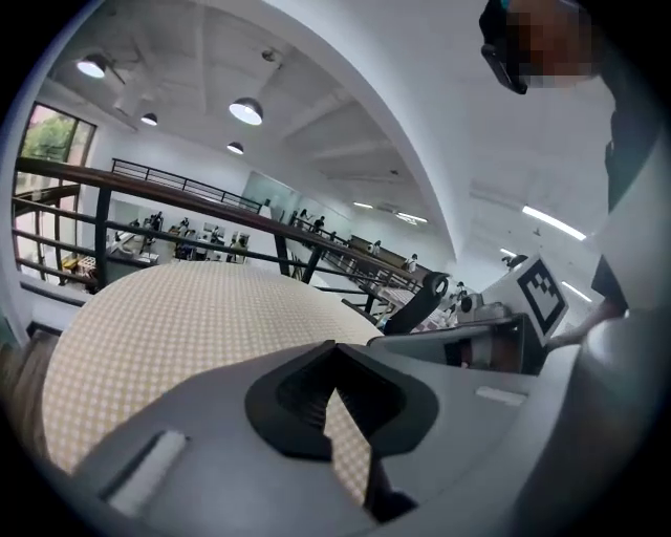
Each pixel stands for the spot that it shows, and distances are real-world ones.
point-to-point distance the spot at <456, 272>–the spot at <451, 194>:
4.3 m
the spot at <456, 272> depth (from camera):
5.6 m
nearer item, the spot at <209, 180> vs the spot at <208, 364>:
the spot at <208, 364>
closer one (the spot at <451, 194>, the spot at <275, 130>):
the spot at <451, 194>
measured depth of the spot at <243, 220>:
0.8 m
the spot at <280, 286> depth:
0.7 m
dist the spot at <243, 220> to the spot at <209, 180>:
6.9 m
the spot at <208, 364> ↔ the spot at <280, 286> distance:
0.5 m
